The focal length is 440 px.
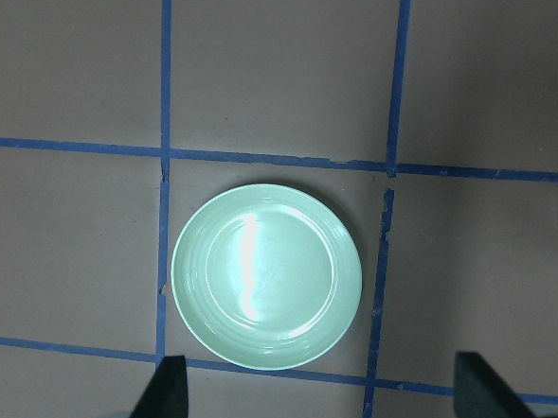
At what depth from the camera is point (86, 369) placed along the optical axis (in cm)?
53.0

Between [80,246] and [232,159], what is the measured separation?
0.674 ft

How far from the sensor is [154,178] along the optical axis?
1.587 feet

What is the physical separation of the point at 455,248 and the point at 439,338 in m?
0.102

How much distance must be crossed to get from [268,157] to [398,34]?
7.07 inches

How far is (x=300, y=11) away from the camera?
1.444 ft

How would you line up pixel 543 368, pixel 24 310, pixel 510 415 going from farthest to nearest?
1. pixel 24 310
2. pixel 543 368
3. pixel 510 415

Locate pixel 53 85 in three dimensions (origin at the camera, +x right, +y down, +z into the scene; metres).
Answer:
(-0.246, -0.135, 0.479)

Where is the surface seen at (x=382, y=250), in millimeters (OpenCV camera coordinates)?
(111, 44, 469)

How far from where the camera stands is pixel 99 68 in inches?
18.54

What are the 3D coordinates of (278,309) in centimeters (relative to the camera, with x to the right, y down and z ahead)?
(-0.1, 11.2, 48.8)

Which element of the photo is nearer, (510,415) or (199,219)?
(510,415)

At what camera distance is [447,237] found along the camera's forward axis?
1.509 ft

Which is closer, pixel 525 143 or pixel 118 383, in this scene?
pixel 525 143

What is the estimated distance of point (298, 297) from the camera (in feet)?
1.584

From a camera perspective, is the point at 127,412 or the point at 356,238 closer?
the point at 356,238

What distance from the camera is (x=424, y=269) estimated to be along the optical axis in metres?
0.468

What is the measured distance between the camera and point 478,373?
0.432 ft

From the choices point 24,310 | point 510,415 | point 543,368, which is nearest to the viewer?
point 510,415

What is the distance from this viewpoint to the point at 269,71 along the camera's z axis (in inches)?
17.81

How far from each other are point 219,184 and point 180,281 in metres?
0.114

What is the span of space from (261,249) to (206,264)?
2.54 inches

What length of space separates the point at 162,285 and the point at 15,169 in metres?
0.212
